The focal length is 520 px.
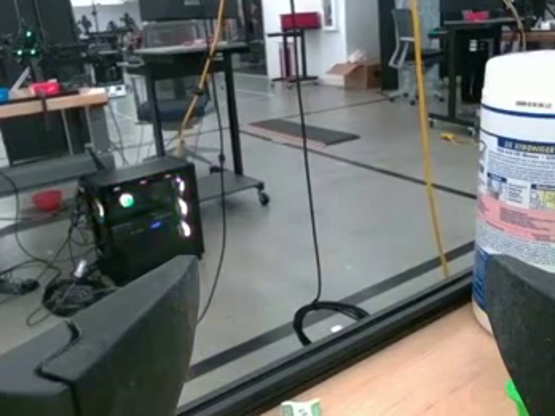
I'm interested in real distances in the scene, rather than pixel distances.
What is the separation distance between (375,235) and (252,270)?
550mm

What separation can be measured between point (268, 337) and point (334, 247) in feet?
2.000

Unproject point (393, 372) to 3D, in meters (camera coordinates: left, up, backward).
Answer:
(-0.082, -0.117, -0.371)

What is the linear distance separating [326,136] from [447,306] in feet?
11.000

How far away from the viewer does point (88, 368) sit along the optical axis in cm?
6.4

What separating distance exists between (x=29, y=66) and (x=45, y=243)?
2.818 ft

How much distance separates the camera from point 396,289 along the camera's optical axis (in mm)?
1784

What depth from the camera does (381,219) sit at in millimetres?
2338

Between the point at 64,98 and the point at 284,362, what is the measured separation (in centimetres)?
142.9

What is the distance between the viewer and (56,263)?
2212 millimetres

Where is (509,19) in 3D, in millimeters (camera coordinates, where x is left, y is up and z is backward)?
(-1590, 1288, -3416)

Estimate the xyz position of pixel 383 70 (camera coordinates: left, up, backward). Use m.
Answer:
(-1.096, 1.416, -5.235)

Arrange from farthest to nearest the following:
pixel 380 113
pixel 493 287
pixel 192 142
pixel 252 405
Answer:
pixel 380 113 > pixel 192 142 > pixel 252 405 > pixel 493 287

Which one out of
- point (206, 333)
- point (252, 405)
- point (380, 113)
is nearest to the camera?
point (252, 405)

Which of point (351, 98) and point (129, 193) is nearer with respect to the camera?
point (129, 193)

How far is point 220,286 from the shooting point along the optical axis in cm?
193.0

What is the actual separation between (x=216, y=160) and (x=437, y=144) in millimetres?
1432

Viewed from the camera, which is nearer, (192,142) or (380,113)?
(192,142)

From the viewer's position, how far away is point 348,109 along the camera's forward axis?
4.460 metres

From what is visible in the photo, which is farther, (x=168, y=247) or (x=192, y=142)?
(x=192, y=142)

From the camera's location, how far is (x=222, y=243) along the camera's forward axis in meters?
2.284

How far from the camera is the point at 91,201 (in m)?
1.908

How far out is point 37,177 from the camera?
1754 mm
